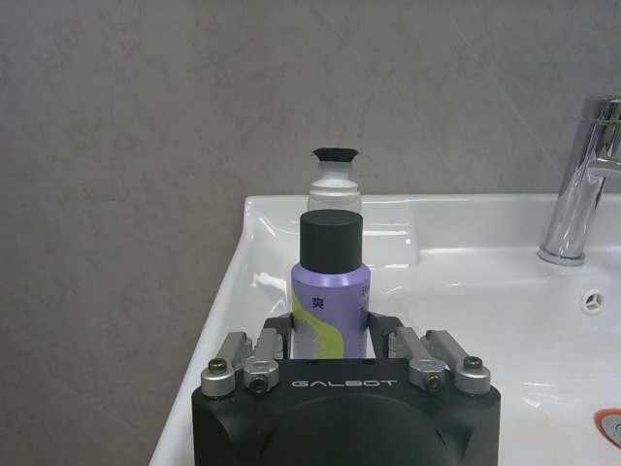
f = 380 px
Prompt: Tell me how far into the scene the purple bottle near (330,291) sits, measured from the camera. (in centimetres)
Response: The camera is 20.0 centimetres from the purple bottle near (330,291).

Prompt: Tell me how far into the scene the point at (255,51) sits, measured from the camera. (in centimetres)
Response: The camera is 44.3 centimetres from the point at (255,51).

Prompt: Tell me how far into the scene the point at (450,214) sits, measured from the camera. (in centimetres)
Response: The camera is 49.3 centimetres from the point at (450,214).

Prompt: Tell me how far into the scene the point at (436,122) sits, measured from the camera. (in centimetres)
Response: The camera is 47.8 centimetres from the point at (436,122).

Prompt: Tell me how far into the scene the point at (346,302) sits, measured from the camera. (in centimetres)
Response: The camera is 20.4 centimetres from the point at (346,302).

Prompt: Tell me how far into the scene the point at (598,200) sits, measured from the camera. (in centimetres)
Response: The camera is 43.6 centimetres from the point at (598,200).

